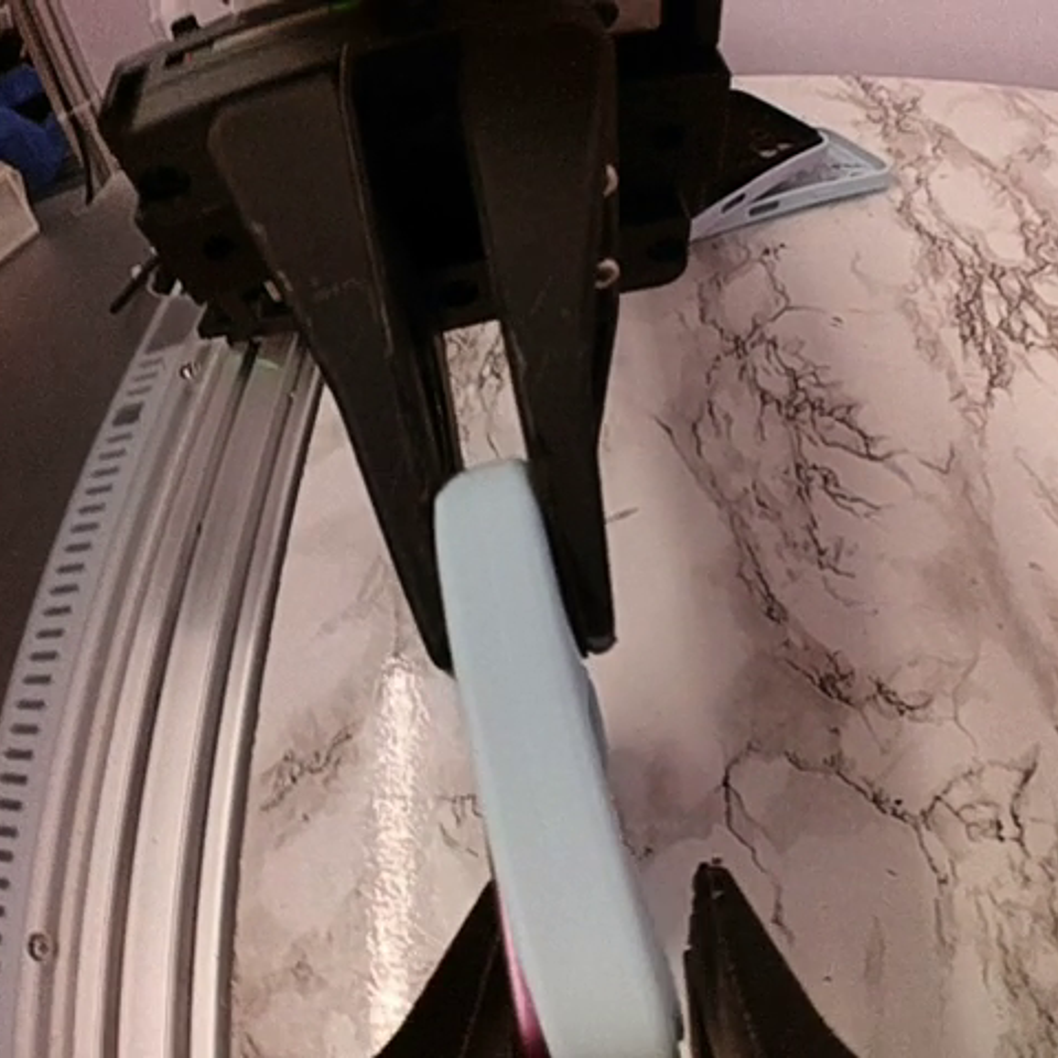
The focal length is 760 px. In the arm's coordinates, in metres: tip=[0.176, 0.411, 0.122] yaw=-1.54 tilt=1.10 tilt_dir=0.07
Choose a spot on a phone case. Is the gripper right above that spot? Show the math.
Phone case: pixel (827, 177)
Where the gripper would land: (609, 909)
Error right in the image ≈ 0.123 m
Error up in the image ≈ 0.373 m
Image right, in the arm's axes = (cos(yaw), sin(yaw)) = (cos(-1.54), sin(-1.54)) = (0.031, -1.000)
Image up, in the arm's axes = (-sin(yaw), cos(yaw)) = (1.000, 0.031)
Move = error right · image right + error up · image up = 0.123 · (0.031, -1.000) + 0.373 · (1.000, 0.031) = (0.377, -0.111) m
New position = tip + move = (0.176, 0.411) + (0.377, -0.111) = (0.553, 0.300) m
Length of the move = √(0.377² + (-0.111)²) = 0.393 m
Lined up (within 0.02 m)? 0.393 ≥ 0.02, so no
